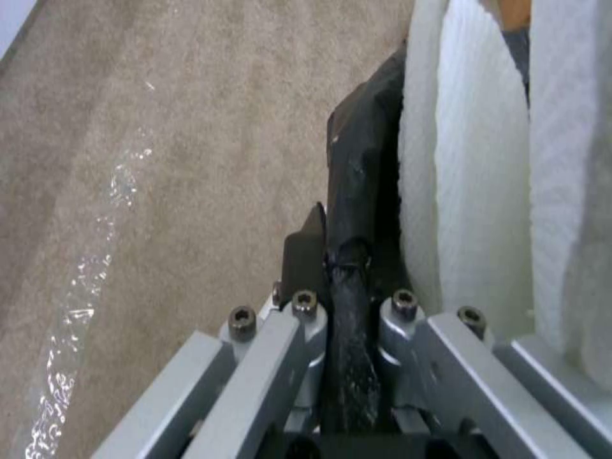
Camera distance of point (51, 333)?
about 40.7 centimeters
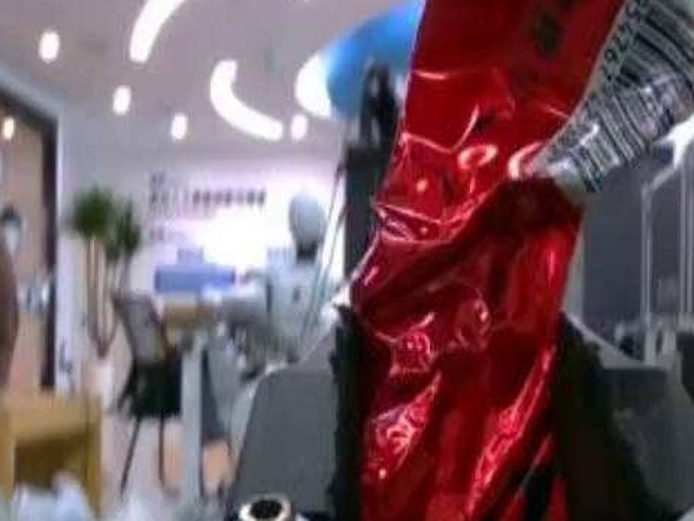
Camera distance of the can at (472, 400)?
about 12.6 centimeters
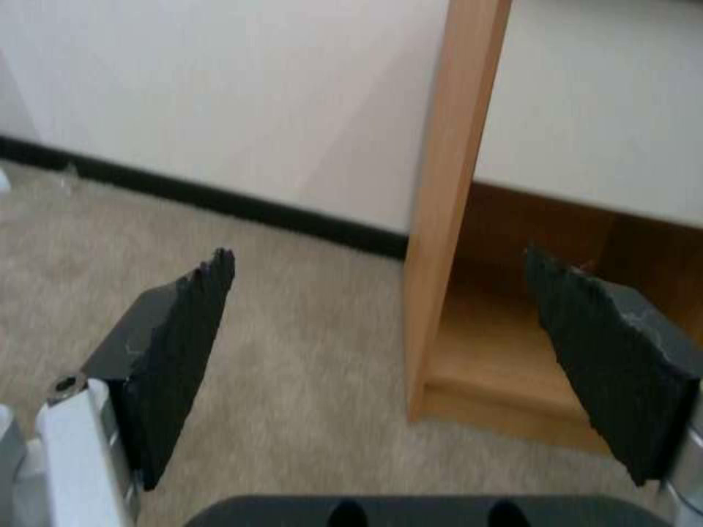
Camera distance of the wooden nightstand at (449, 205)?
about 39.9 centimeters
